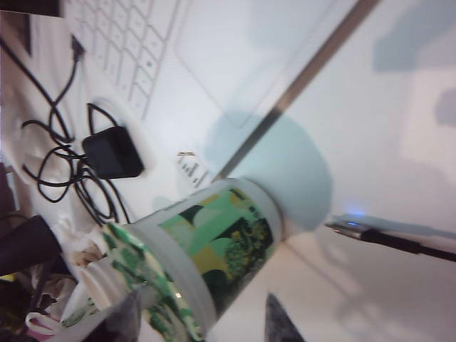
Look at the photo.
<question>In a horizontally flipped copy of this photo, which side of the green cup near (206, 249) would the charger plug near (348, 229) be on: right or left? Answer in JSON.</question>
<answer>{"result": "left"}</answer>
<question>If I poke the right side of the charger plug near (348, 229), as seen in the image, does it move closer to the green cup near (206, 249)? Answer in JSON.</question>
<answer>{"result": "yes"}</answer>
